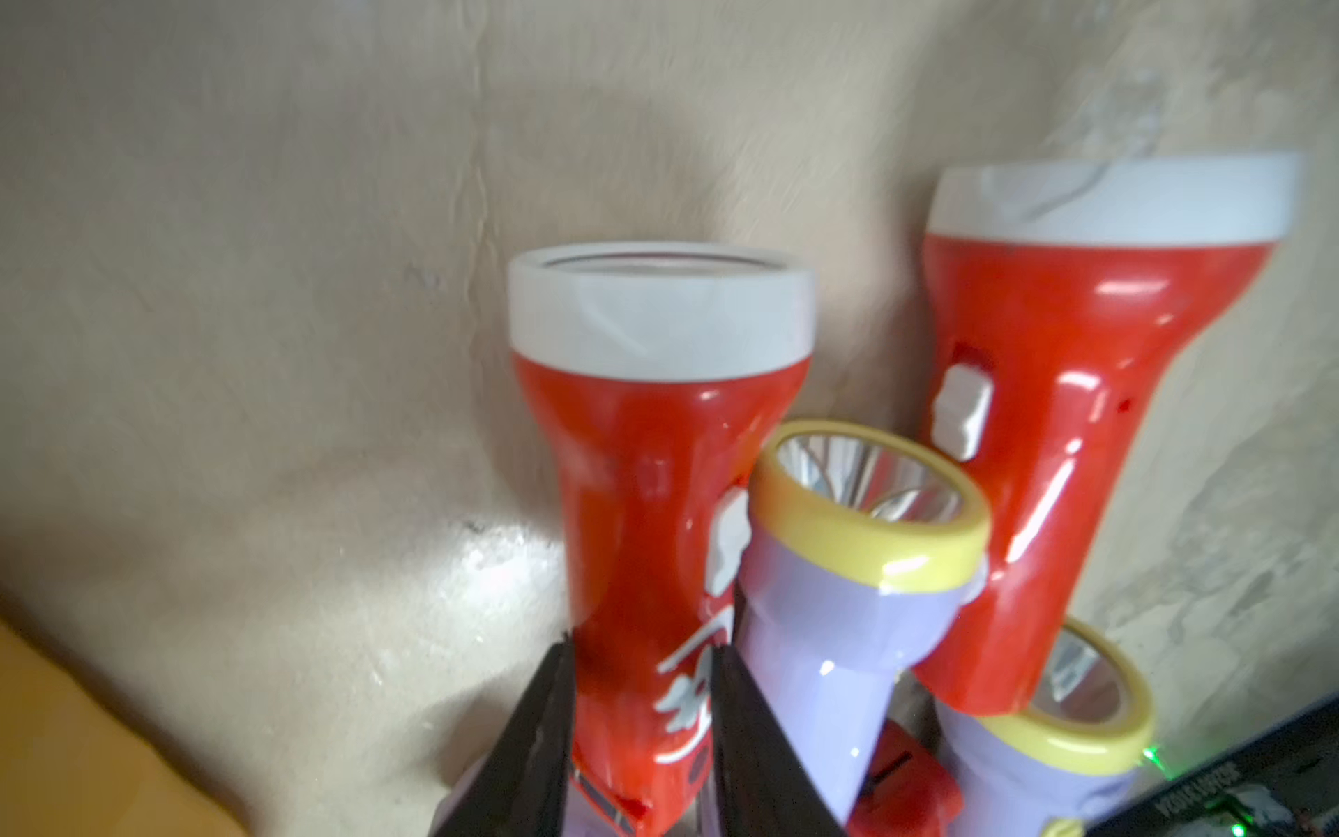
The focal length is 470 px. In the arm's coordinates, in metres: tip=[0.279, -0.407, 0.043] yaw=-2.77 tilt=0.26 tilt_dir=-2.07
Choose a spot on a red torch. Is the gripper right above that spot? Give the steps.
Red torch: at (637, 508)
Going straight down, the gripper lands at: (650, 672)
Error right in the picture ≈ -0.005 m
Error up in the picture ≈ 0.040 m
Picture right, in the arm's axes = (cos(yaw), sin(yaw)) = (cos(-2.77), sin(-2.77)) = (-0.932, -0.363)
Picture up, in the arm's axes = (-sin(yaw), cos(yaw)) = (0.363, -0.932)
Move = error right · picture right + error up · picture up = -0.005 · (-0.932, -0.363) + 0.040 · (0.363, -0.932) = (0.019, -0.035) m
New position = tip + move = (0.279, -0.407) + (0.019, -0.035) = (0.298, -0.442) m
Length of the move = √(0.019² + (-0.035)²) = 0.040 m
Lined up (within 0.02 m)? 0.040 ≥ 0.02, so no
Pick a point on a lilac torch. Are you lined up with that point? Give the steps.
Lilac torch: at (833, 602)
Going straight down, the gripper lands at: (650, 672)
Error right in the picture ≈ 0.031 m
Error up in the picture ≈ 0.020 m
Picture right, in the arm's axes = (cos(yaw), sin(yaw)) = (cos(-2.77), sin(-2.77)) = (-0.932, -0.363)
Picture up, in the arm's axes = (-sin(yaw), cos(yaw)) = (0.363, -0.932)
Move = error right · picture right + error up · picture up = 0.031 · (-0.932, -0.363) + 0.020 · (0.363, -0.932) = (-0.022, -0.030) m
New position = tip + move = (0.279, -0.407) + (-0.022, -0.030) = (0.257, -0.437) m
Length of the move = √((-0.022)² + (-0.030)²) = 0.037 m
Lined up (within 0.02 m)? 0.037 ≥ 0.02, so no
